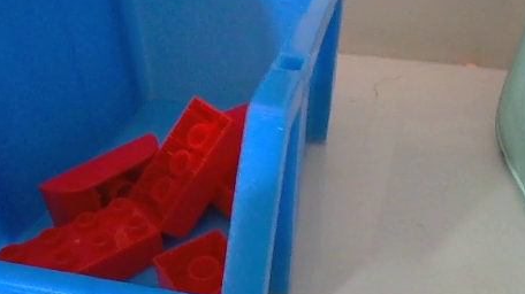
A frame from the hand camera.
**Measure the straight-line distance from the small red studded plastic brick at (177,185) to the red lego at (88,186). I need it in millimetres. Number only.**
41

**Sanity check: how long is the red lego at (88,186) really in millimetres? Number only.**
53

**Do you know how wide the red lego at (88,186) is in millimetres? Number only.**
23

